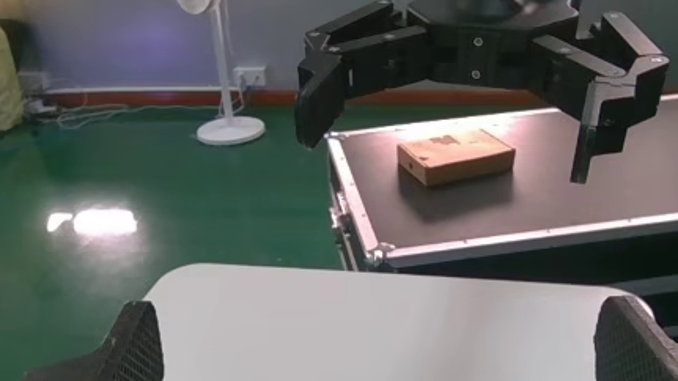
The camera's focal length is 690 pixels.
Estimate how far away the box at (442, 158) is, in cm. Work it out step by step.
True span: about 28.1 cm
Edge pixels: (401, 167), (510, 146)
Apparent span = sqrt((510 - 401)^2 + (167 - 146)^2) = 111 px
Distance = focal length * true span / apparent span = 690 * 28.1 / 111 = 174.7 cm
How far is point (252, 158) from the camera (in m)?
3.27
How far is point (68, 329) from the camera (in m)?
2.15
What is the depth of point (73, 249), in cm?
257.5
